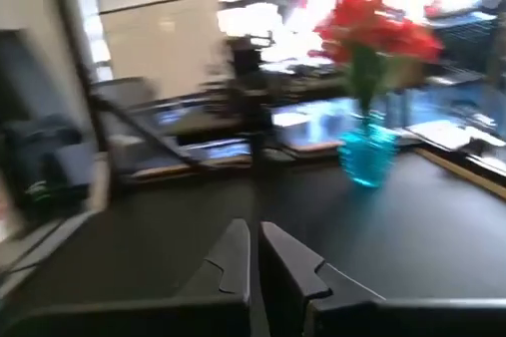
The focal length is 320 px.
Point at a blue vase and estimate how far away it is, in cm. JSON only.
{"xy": [369, 148], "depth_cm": 57.6}
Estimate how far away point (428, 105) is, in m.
3.105
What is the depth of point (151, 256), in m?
0.486
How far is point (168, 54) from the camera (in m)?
3.340
